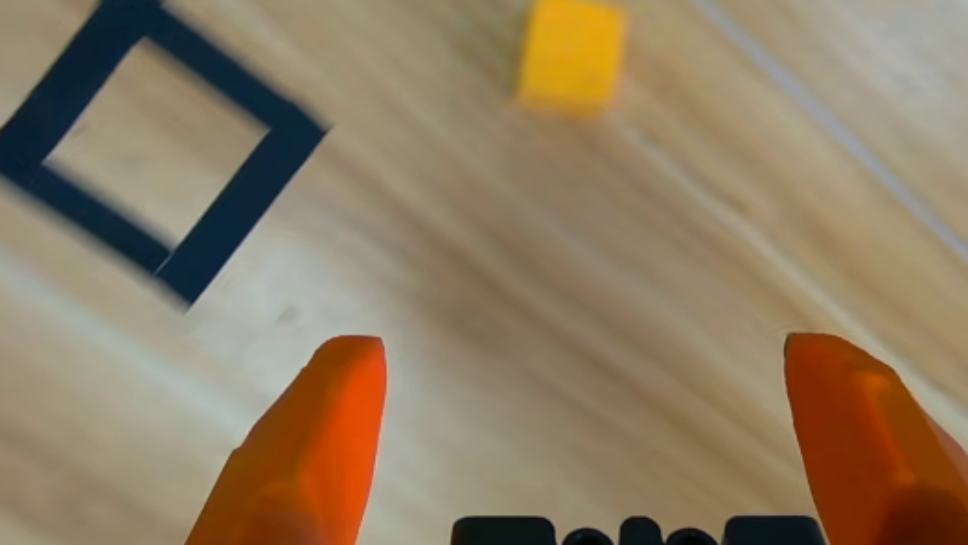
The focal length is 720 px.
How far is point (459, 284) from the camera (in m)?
0.335
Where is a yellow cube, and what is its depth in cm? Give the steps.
Pixel: (573, 52)
Edge pixels: (521, 46), (622, 64)
Span in pixels = √((622 - 521)² + (64 - 46)²) = 103 px
True span ≈ 4.2 cm
Distance from the camera = focal length × true span / span in pixels = 720 × 4.2 / 103 = 29.4 cm
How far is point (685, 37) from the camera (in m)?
0.339
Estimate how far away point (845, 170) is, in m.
0.362
